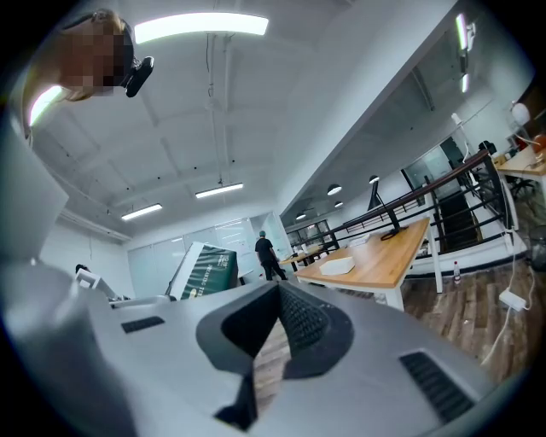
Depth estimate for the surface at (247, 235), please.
395 centimetres
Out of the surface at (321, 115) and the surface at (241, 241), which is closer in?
the surface at (321, 115)
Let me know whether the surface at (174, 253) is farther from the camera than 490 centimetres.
no
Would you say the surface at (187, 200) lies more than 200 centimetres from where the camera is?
yes
